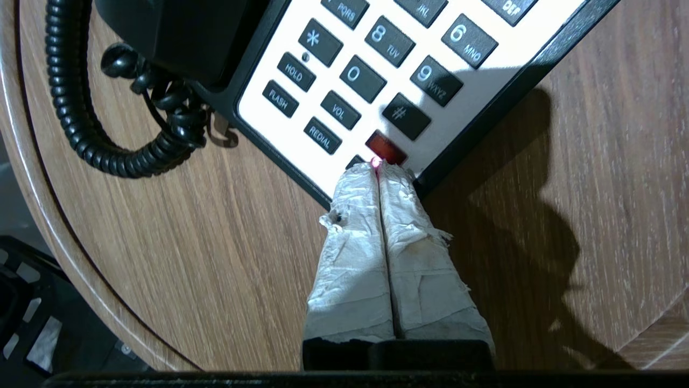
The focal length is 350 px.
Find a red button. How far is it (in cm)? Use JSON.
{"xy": [379, 143], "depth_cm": 12.5}
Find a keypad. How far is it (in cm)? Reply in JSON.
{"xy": [393, 44], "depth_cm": 11.3}
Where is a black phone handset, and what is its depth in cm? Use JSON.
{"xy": [170, 60], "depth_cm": 12.3}
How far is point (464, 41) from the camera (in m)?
0.105
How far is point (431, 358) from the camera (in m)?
0.064
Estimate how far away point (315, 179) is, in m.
0.141
